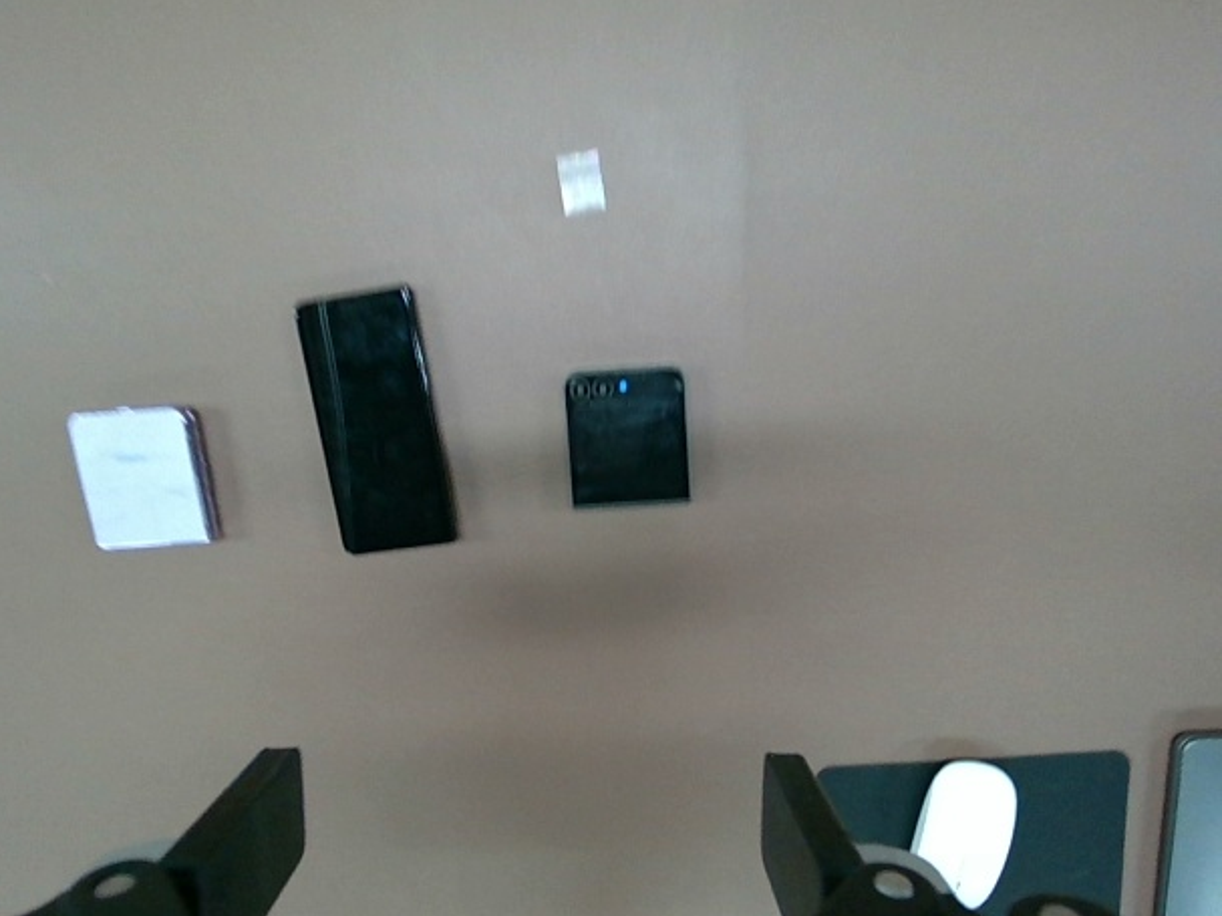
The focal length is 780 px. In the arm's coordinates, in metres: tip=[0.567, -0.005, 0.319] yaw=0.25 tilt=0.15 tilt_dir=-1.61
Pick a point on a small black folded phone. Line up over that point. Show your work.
Small black folded phone: at (627, 433)
Spot straight below the gripper: (588, 460)
Error right in the image ≈ 0.023 m
Error up in the image ≈ 0.016 m
Image right, in the arm's axes = (cos(yaw), sin(yaw)) = (cos(0.25), sin(0.25)) = (0.969, 0.247)
Image up, in the arm's axes = (-sin(yaw), cos(yaw)) = (-0.247, 0.969)
Move = error right × image right + error up × image up = 0.023 × (0.969, 0.247) + 0.016 × (-0.247, 0.969) = (0.018, 0.021) m
Target = tip + move = (0.567, -0.005) + (0.018, 0.021) = (0.585, 0.016) m
Length of the move = √(0.018² + 0.021²) = 0.028 m
Lined up already (within 0.02 m)? 0.028 ≥ 0.02, so no
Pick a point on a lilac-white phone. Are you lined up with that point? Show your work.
Lilac-white phone: at (137, 476)
Spot straight below the gripper: (588, 460)
Error right in the image ≈ -0.280 m
Error up in the image ≈ -0.006 m
Image right, in the arm's axes = (cos(yaw), sin(yaw)) = (cos(0.25), sin(0.25)) = (0.969, 0.247)
Image up, in the arm's axes = (-sin(yaw), cos(yaw)) = (-0.247, 0.969)
Move = error right × image right + error up × image up = -0.280 × (0.969, 0.247) + (-0.006) × (-0.247, 0.969) = (-0.270, -0.075) m
Target = tip + move = (0.567, -0.005) + (-0.270, -0.075) = (0.297, -0.080) m
Length of the move = √((-0.270)² + (-0.075)²) = 0.280 m
Lined up (within 0.02 m)? 0.280 ≥ 0.02, so no
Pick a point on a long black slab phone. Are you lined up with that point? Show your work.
Long black slab phone: at (375, 417)
Spot straight below the gripper: (588, 460)
Error right in the image ≈ -0.130 m
Error up in the image ≈ 0.027 m
Image right, in the arm's axes = (cos(yaw), sin(yaw)) = (cos(0.25), sin(0.25)) = (0.969, 0.247)
Image up, in the arm's axes = (-sin(yaw), cos(yaw)) = (-0.247, 0.969)
Move = error right × image right + error up × image up = -0.130 × (0.969, 0.247) + 0.027 × (-0.247, 0.969) = (-0.133, -0.006) m
Target = tip + move = (0.567, -0.005) + (-0.133, -0.006) = (0.434, -0.011) m
Length of the move = √((-0.133)² + (-0.006)²) = 0.133 m
Lined up (within 0.02 m)? 0.133 ≥ 0.02, so no
